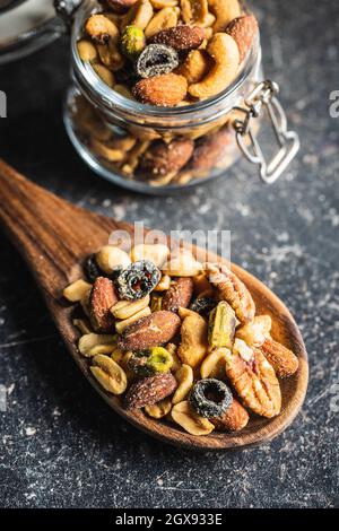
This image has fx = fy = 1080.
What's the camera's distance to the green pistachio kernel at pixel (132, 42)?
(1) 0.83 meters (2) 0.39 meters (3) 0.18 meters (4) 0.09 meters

2

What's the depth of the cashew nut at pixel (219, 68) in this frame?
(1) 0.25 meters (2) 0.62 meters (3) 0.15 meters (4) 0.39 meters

4

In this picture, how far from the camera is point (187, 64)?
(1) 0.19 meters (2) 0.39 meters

2

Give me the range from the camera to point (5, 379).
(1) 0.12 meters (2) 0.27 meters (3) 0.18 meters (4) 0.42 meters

4

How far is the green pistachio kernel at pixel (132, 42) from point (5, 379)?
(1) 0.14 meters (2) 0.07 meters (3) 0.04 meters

1

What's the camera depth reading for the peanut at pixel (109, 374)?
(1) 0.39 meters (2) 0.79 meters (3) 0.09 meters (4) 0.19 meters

1

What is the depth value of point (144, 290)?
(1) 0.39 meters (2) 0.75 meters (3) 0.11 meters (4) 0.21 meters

1

